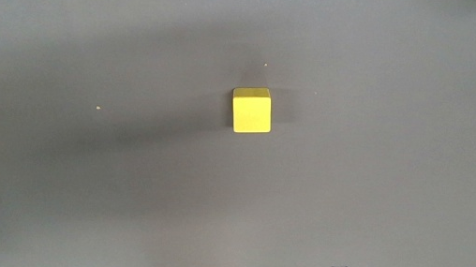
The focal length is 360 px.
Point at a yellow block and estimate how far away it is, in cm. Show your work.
Position in the image: (251, 103)
Endpoints: (251, 88), (251, 132)
Size in the image = 132 - 88 = 44 px
True size ~ 6.1 cm
Distance from the camera = focal length * true size / size in the image = 360 * 6.1 / 44 = 49.9 cm
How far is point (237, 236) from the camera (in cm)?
61.9
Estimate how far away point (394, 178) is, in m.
0.579
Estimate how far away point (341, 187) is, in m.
0.584
